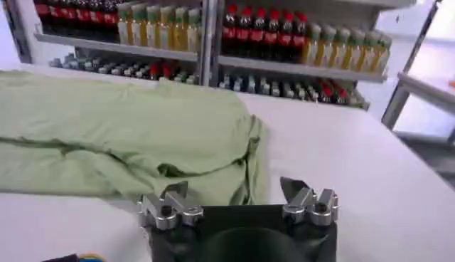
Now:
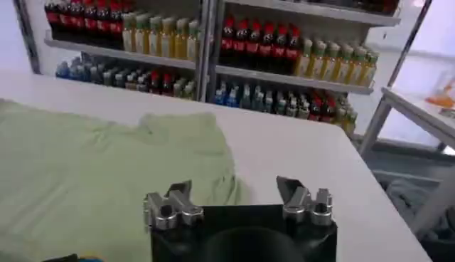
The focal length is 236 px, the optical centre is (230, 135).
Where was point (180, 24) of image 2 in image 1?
[180, 13]
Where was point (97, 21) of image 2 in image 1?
[90, 11]
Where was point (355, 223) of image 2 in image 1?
[422, 224]
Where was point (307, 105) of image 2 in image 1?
[316, 95]
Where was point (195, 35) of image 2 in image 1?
[195, 25]
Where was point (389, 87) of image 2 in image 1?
[405, 73]
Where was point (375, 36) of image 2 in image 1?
[386, 20]
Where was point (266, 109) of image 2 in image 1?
hidden
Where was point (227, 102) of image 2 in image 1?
hidden
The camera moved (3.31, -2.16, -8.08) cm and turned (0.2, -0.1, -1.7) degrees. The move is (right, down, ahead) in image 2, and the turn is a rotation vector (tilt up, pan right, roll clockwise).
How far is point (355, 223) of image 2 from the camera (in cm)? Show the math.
In image 1: (422, 224)
Lens distortion: small
Corrected for the turn = (422, 224) rotated by (-0.2, 0.1, 1.7) degrees = (420, 231)
Disparity in x = 420 - 355 = 65 px
Pixels from centre = 420 - 230 = 190 px
Depth = (focal length * move right - pixels from centre * move ahead) / disparity = (236 * 3.31 - 190 * (-8.08)) / 65 = (781.16 - (-1535.2)) / 65 = 2316.36 / 65 = 35.6 cm
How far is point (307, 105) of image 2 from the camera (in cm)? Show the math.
In image 1: (316, 95)
Lens distortion: small
Corrected for the turn = (316, 95) rotated by (-0.2, 0.1, 1.7) degrees = (318, 98)
Disparity in x = 318 - 307 = 11 px
Pixels from centre = 318 - 230 = 88 px
Depth = (focal length * move right - pixels from centre * move ahead) / disparity = (236 * 3.31 - 88 * (-8.08)) / 11 = (781.16 - (-711.04)) / 11 = 1492.2 / 11 = 135.7 cm
